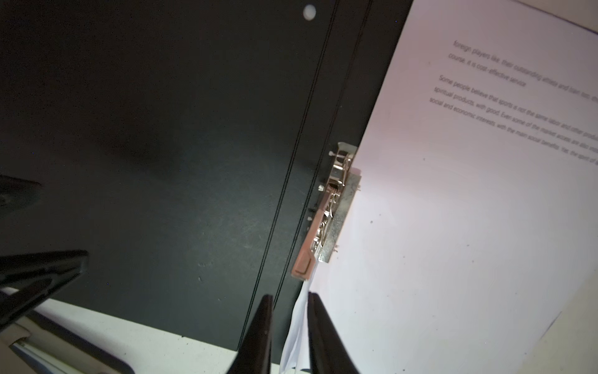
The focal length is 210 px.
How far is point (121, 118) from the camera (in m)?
0.15
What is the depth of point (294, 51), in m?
0.14
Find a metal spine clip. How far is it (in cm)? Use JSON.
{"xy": [339, 189], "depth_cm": 15.8}
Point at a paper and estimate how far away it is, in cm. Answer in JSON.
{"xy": [462, 262], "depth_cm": 17.1}
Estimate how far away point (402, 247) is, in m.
0.17
